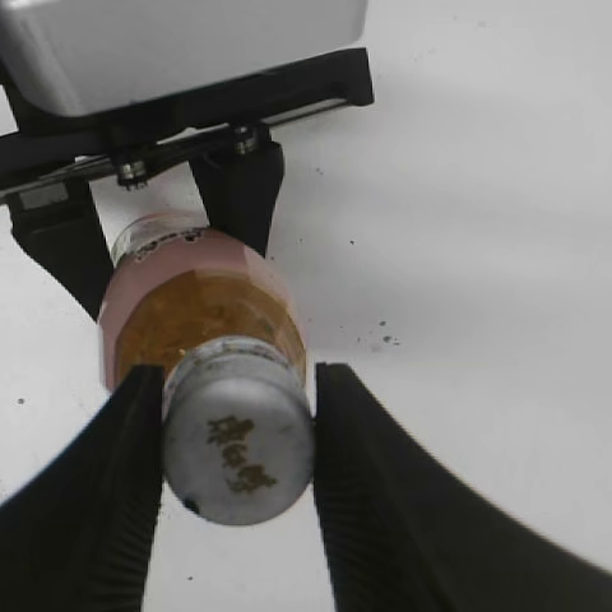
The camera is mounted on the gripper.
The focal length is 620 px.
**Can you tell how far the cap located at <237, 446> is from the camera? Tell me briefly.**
Somewhere near 11.2 cm.

